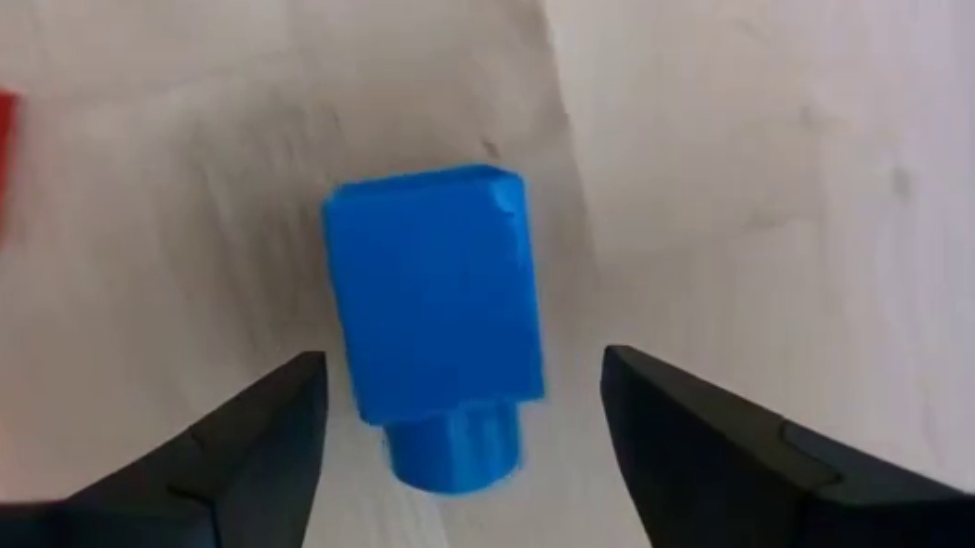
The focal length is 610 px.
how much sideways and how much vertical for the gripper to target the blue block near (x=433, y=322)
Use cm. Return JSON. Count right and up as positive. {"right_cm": -0.6, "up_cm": 1.6}
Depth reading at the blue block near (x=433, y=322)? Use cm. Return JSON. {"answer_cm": 9.2}
